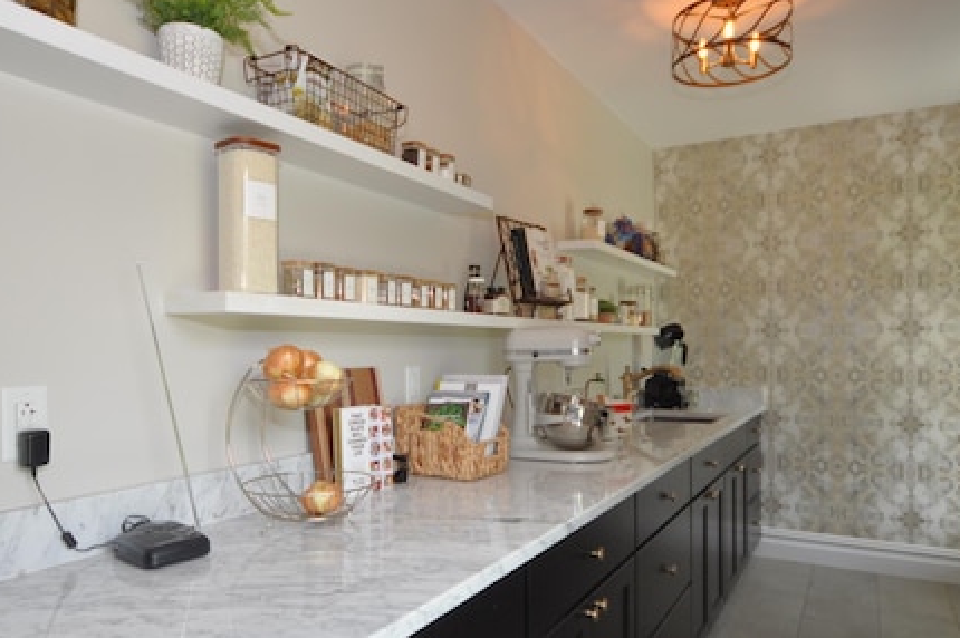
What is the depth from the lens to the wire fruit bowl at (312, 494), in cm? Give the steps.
Edge pixels: (236, 483), (373, 489)
Real span parallel to the image plane ≈ 30.4 cm
Span in the image = √((373 − 236)² + (489 − 483)²) = 137 px
Focal length ≈ 660 px
Distance from the camera = focal length × real span ÷ span in the image = 660 × 30.4 ÷ 137 = 146.5 cm
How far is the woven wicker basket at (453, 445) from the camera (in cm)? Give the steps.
Edge pixels: (395, 437), (509, 450)
Real span parallel to the image plane ≈ 31.6 cm
Span in the image = √((509 − 395)² + (450 − 437)²) = 115 px
Distance from the camera = focal length × real span ÷ span in the image = 660 × 31.6 ÷ 115 = 181.4 cm
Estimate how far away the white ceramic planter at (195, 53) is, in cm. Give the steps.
Edge pixels: (158, 53), (225, 53)
Real span parallel to the image plane ≈ 12.7 cm
Span in the image = 225 − 158 = 67 px
Distance from the camera = focal length × real span ÷ span in the image = 660 × 12.7 ÷ 67 = 125.1 cm
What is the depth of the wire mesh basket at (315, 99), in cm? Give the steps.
Edge pixels: (244, 60), (404, 126)
Real span parallel to the image plane ≈ 39.3 cm
Span in the image = √((404 − 244)² + (126 − 60)²) = 173 px
Distance from the camera = focal length × real span ÷ span in the image = 660 × 39.3 ÷ 173 = 149.9 cm
